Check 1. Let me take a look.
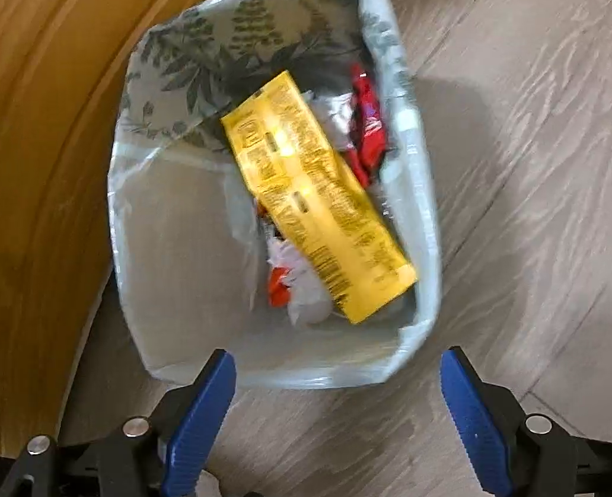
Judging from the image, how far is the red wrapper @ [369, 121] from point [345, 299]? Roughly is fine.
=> 164 millimetres
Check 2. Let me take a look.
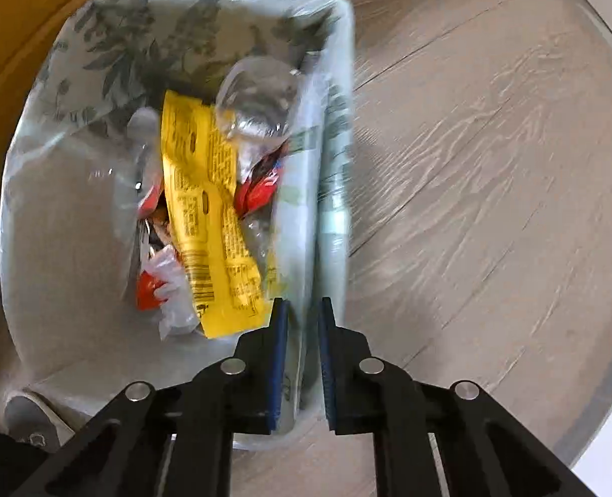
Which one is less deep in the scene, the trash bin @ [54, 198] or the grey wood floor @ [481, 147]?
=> The trash bin
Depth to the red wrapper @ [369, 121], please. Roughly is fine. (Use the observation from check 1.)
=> 320 millimetres
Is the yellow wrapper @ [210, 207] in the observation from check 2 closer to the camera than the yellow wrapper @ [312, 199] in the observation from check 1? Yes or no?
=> Yes
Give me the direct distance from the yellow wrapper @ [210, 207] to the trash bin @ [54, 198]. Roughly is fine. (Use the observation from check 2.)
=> 130 millimetres
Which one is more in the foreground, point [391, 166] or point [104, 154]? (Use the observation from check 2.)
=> Point [104, 154]
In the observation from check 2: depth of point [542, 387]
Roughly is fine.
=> 365 millimetres
